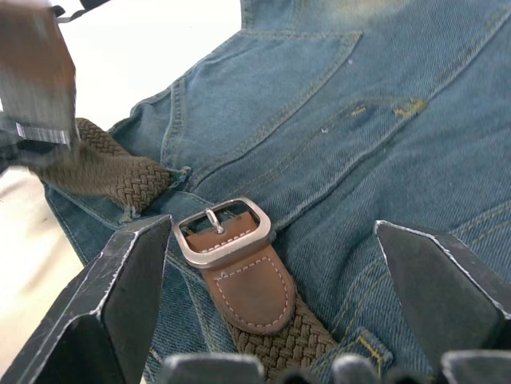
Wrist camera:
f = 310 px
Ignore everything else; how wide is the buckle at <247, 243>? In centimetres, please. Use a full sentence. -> The buckle at <247, 243> is approximately 4.3 centimetres in width.
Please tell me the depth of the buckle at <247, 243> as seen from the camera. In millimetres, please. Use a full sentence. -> Seen from the camera, the buckle at <247, 243> lies at a depth of 141 millimetres.
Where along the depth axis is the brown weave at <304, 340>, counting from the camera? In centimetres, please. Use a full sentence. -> Relative to the camera, the brown weave at <304, 340> sits at a depth of 11.6 centimetres.
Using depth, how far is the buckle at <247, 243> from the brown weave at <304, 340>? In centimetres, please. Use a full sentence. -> The estimated distance from the brown weave at <304, 340> to the buckle at <247, 243> is 4.6 centimetres.
